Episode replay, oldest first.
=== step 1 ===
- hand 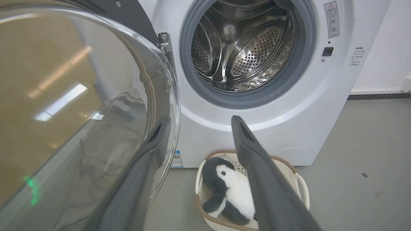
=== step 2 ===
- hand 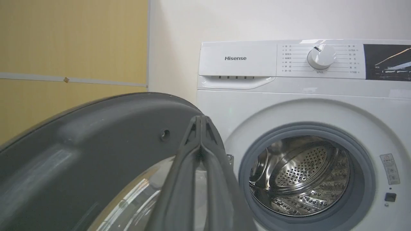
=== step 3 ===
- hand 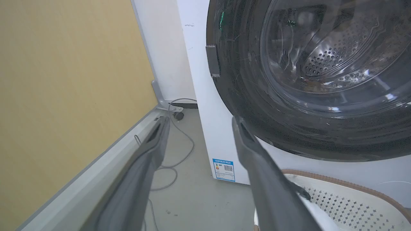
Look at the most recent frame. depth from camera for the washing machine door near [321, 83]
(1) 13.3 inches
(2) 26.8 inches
(1)
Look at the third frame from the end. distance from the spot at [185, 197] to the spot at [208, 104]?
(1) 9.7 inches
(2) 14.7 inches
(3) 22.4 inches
(2)
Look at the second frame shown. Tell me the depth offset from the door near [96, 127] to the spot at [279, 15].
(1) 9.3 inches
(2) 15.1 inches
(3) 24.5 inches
(3)
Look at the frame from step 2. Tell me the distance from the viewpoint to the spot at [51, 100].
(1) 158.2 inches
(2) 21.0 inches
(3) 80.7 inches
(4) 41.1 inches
(2)
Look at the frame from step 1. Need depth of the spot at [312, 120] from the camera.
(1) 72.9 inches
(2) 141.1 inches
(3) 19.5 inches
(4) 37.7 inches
(3)
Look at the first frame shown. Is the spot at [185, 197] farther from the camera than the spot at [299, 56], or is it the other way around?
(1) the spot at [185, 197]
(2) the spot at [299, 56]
(1)
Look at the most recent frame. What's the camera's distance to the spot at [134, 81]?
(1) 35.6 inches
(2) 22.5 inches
(1)
